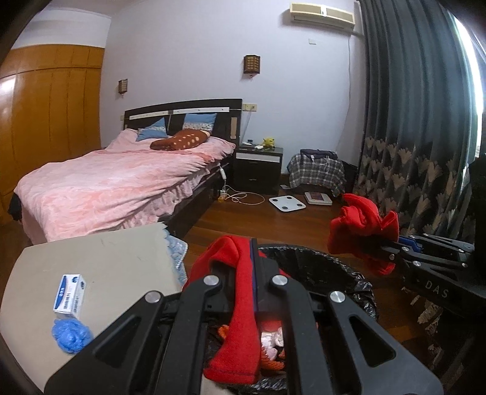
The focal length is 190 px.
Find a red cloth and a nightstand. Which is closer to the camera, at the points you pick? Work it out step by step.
Red cloth: pixel (240, 319), depth ≈ 6.5 cm
Nightstand: pixel (258, 167), depth ≈ 189.7 cm
Depths: 6.5 < 189.7
Closer to the camera: red cloth
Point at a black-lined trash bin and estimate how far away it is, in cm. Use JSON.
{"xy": [328, 273], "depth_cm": 36.5}
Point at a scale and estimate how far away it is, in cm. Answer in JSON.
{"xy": [287, 204], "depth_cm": 179.5}
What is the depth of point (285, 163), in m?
2.198
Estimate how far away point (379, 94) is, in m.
1.147
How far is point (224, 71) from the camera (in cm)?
190.8
